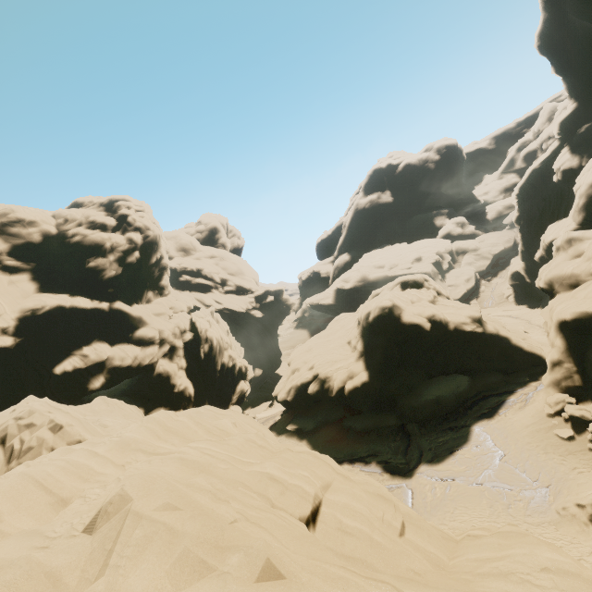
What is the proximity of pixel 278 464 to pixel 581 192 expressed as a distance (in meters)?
42.2

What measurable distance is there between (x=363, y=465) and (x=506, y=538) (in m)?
16.5

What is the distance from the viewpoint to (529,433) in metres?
20.6

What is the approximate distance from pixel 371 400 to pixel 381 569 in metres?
20.8

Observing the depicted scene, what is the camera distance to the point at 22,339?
93.0 ft

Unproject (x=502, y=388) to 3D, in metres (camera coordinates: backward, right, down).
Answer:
(-27.08, 18.91, 8.50)

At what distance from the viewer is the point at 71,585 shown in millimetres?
4148

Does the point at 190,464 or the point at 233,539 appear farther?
the point at 190,464

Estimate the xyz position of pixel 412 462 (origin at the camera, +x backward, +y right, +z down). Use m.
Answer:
(-22.48, 8.82, 12.68)

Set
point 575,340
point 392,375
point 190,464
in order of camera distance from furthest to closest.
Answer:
point 392,375 > point 575,340 > point 190,464

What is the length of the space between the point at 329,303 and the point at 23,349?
56.9 metres

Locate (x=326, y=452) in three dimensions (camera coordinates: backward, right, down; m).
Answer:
(-28.03, 2.85, 14.85)

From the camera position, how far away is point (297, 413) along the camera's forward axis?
3544 cm

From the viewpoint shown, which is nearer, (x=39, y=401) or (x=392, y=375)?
(x=39, y=401)

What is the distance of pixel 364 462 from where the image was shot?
24.9 metres

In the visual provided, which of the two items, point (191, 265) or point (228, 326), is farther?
point (191, 265)

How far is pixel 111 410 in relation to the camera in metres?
25.7

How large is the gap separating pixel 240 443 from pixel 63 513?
5421 millimetres

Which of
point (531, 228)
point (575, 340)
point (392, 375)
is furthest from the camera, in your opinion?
point (531, 228)

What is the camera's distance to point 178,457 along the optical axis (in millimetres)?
9484

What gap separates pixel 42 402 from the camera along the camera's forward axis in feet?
63.5

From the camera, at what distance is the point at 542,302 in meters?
45.0

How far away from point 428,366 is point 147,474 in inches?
1216
